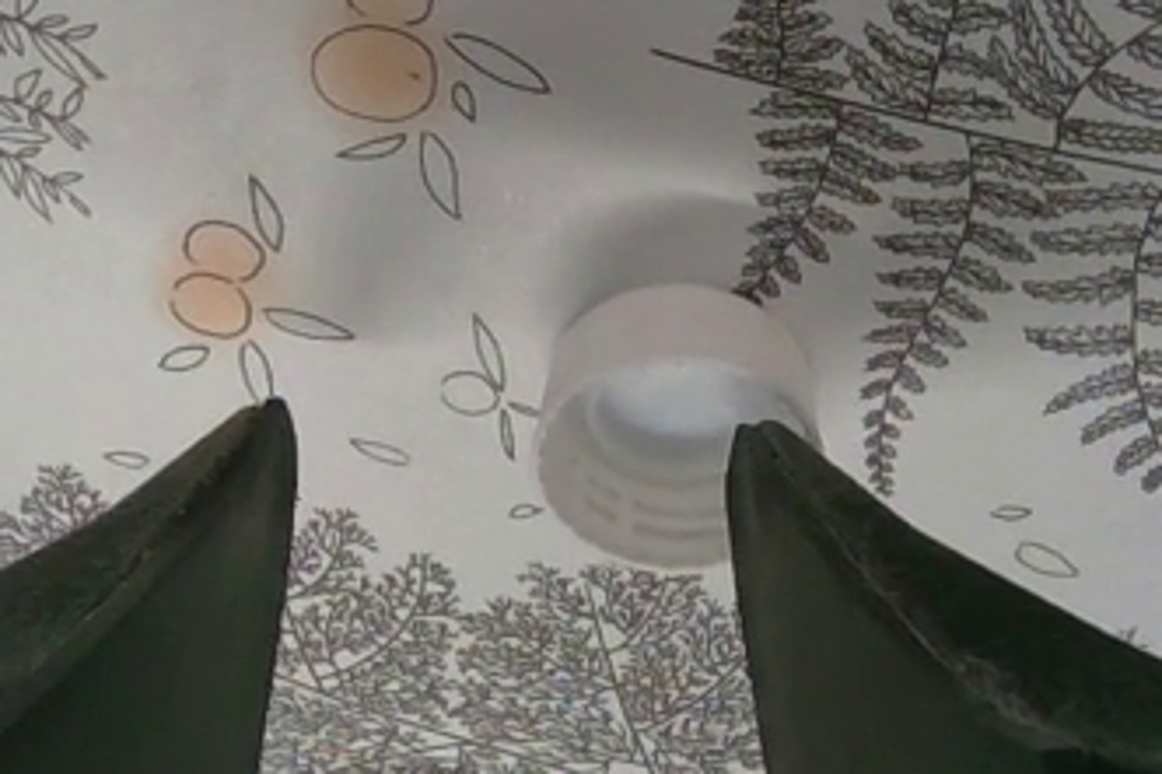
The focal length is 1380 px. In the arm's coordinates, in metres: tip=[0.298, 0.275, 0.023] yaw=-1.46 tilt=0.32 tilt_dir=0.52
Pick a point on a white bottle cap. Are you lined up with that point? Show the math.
White bottle cap: pixel (663, 372)
Going straight down, the gripper lands at: (524, 374)
Gap right in the image ≈ 0.015 m
Gap up in the image ≈ 0.003 m
Image right, in the arm's axes = (cos(yaw), sin(yaw)) = (cos(-1.46), sin(-1.46)) = (0.111, -0.994)
Image up, in the arm's axes = (-sin(yaw), cos(yaw)) = (0.994, 0.111)
Move = gap right × image right + gap up × image up = 0.015 × (0.111, -0.994) + 0.003 × (0.994, 0.111) = (0.005, -0.015) m
New position = tip + move = (0.298, 0.275) + (0.005, -0.015) = (0.303, 0.260) m
Length of the move = √(0.005² + (-0.015)²) = 0.016 m
Lined up (within 0.02 m)? 0.016 < 0.02, so yes
